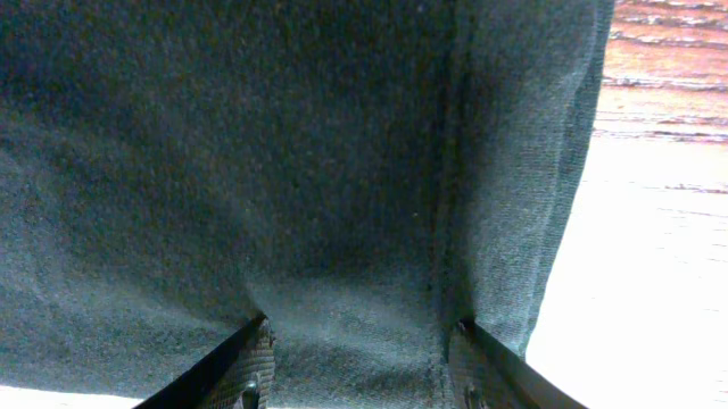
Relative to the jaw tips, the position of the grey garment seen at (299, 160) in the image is higher.
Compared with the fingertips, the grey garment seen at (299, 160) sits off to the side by 1.2 cm left.
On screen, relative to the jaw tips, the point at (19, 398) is lower.
